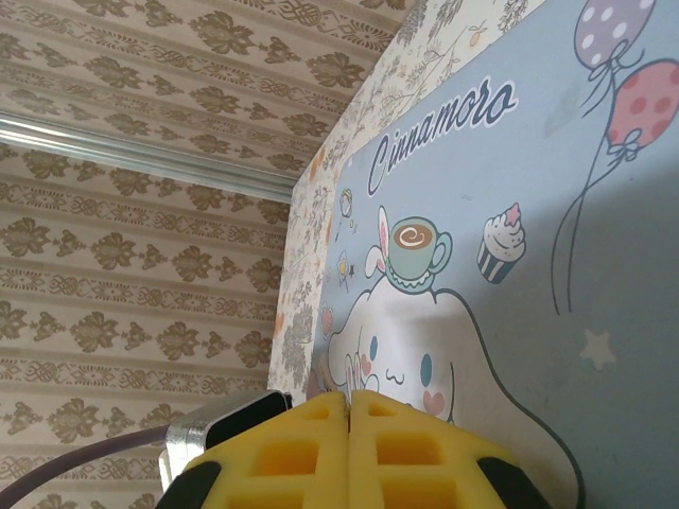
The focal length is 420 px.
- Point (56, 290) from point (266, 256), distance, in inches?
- Measured point to point, point (56, 290) and point (266, 256) are 14.2 inches apart.
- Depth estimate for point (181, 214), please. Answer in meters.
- In this image, the depth of point (181, 214) is roughly 0.781 meters.
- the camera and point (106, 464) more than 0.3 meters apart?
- yes
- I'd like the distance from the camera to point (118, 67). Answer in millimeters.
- Relative to the camera, point (118, 67) sits at a depth of 546 millimeters.
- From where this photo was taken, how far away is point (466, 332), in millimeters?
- Point (466, 332) is at a depth of 222 millimeters.
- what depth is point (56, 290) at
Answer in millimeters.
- From where the picture was taken, point (56, 290) is about 689 millimeters away.
